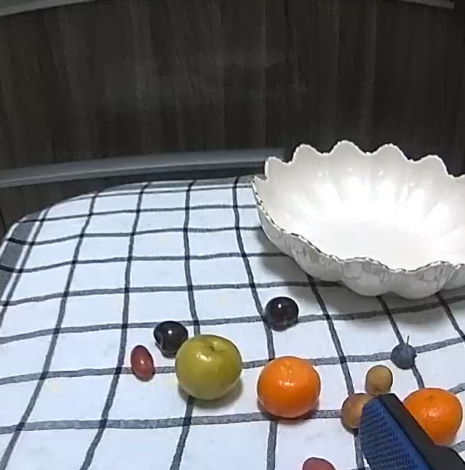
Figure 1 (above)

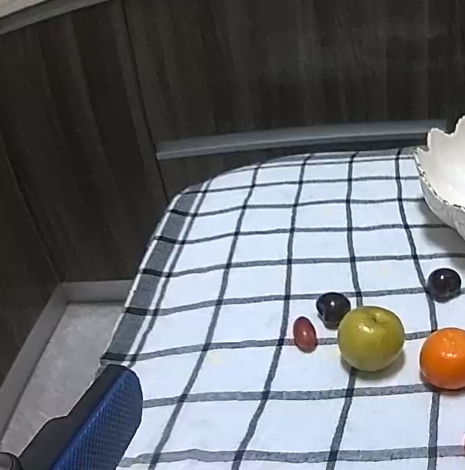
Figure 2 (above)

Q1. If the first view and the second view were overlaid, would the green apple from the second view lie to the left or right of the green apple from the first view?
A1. right

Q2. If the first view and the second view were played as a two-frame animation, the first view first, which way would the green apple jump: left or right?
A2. right

